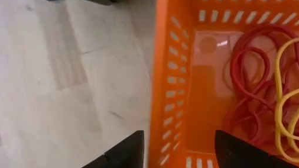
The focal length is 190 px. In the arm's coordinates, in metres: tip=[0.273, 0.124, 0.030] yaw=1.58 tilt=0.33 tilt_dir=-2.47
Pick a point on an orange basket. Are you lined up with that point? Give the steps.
Orange basket: pixel (174, 86)
Spot straight below the gripper: (178, 137)
Offset right in the image ≈ -0.002 m
Offset up in the image ≈ 0.029 m
Image right, in the arm's axes = (cos(yaw), sin(yaw)) = (cos(1.58), sin(1.58)) = (-0.009, 1.000)
Image up, in the arm's axes = (-sin(yaw), cos(yaw)) = (-1.000, -0.009)
Move = offset right * image right + offset up * image up = -0.002 * (-0.009, 1.000) + 0.029 * (-1.000, -0.009) = (-0.029, -0.002) m
Target = tip + move = (0.273, 0.124) + (-0.029, -0.002) = (0.244, 0.122) m
Length of the move = sqrt((-0.029)^2 + (-0.002)^2) = 0.029 m
Lined up (within 0.02 m)? 0.029 >= 0.02, so no
